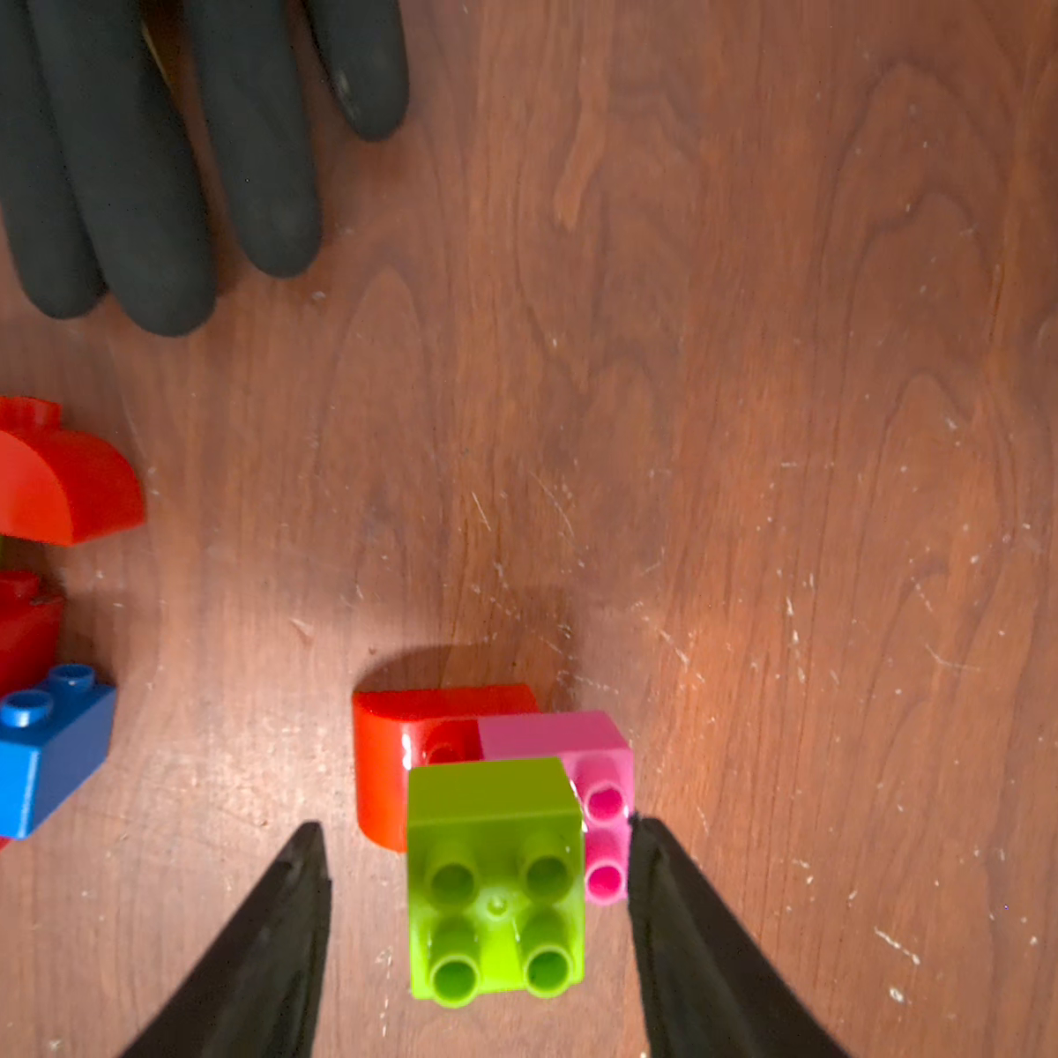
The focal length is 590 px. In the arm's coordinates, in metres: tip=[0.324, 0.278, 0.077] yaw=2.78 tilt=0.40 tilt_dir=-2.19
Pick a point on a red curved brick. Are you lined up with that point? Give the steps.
Red curved brick: pixel (391, 760)
Spot straight below the gripper: (488, 853)
Error right in the picture ≈ -0.019 m
Error up in the picture ≈ -0.007 m (measured parallel to the ground, though from here the point appears above the landing spot)
Picture right, in the arm's axes = (cos(yaw), sin(yaw)) = (cos(2.78), sin(2.78)) = (-0.935, 0.354)
Picture up, in the arm's axes = (-sin(yaw), cos(yaw)) = (-0.354, -0.935)
Move = error right * picture right + error up * picture up = -0.019 * (-0.935, 0.354) + (-0.007) * (-0.354, -0.935) = (0.020, 0.000) m
Goal = tip + move = (0.324, 0.278) + (0.020, 0.000) = (0.344, 0.278) m
Distance to move = sqrt(0.020^2 + 0.000^2) = 0.02000 m
Lined up (within 0.02 m)? 0.02000 >= 0.02, so no
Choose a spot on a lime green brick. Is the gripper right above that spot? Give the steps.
Lime green brick: pixel (494, 881)
Spot straight below the gripper: (488, 853)
Error right in the picture ≈ 0.000 m
Error up in the picture ≈ -0.004 m
Picture right, in the arm's axes = (cos(yaw), sin(yaw)) = (cos(2.78), sin(2.78)) = (-0.935, 0.354)
Picture up, in the arm's axes = (-sin(yaw), cos(yaw)) = (-0.354, -0.935)
Move = error right * picture right + error up * picture up = 0.000 * (-0.935, 0.354) + (-0.004) * (-0.354, -0.935) = (0.001, 0.004) m
Goal = tip + move = (0.324, 0.278) + (0.001, 0.004) = (0.325, 0.282) m
Distance to move = sqrt(0.001^2 + 0.004^2) = 0.004 m
Lined up (within 0.02 m)? 0.004 < 0.02, so yes
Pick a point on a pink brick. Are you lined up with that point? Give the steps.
Pink brick: pixel (597, 778)
Spot straight below the gripper: (488, 853)
Error right in the picture ≈ 0.025 m
Error up in the picture ≈ -0.001 m
Picture right, in the arm's axes = (cos(yaw), sin(yaw)) = (cos(2.78), sin(2.78)) = (-0.935, 0.354)
Picture up, in the arm's axes = (-sin(yaw), cos(yaw)) = (-0.354, -0.935)
Move = error right * picture right + error up * picture up = 0.025 * (-0.935, 0.354) + (-0.001) * (-0.354, -0.935) = (-0.023, 0.010) m
Goal = tip + move = (0.324, 0.278) + (-0.023, 0.010) = (0.301, 0.288) m
Distance to move = sqrt((-0.023)^2 + 0.010^2) = 0.025 m
Lined up (within 0.02 m)? 0.025 >= 0.02, so no
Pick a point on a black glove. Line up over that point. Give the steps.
Black glove: pixel (144, 166)
Spot straight below the gripper: (488, 853)
Error right in the picture ≈ -0.068 m
Error up in the picture ≈ 0.114 m
Picture right, in the arm's axes = (cos(yaw), sin(yaw)) = (cos(2.78), sin(2.78)) = (-0.935, 0.354)
Picture up, in the arm's axes = (-sin(yaw), cos(yaw)) = (-0.354, -0.935)
Move = error right * picture right + error up * picture up = -0.068 * (-0.935, 0.354) + 0.114 * (-0.354, -0.935) = (0.023, -0.131) m
Goal = tip + move = (0.324, 0.278) + (0.023, -0.131) = (0.347, 0.147) m
Distance to move = sqrt(0.023^2 + (-0.131)^2) = 0.133 m
Lined up to begin with (within 0.02 m)? 0.133 >= 0.02, so no
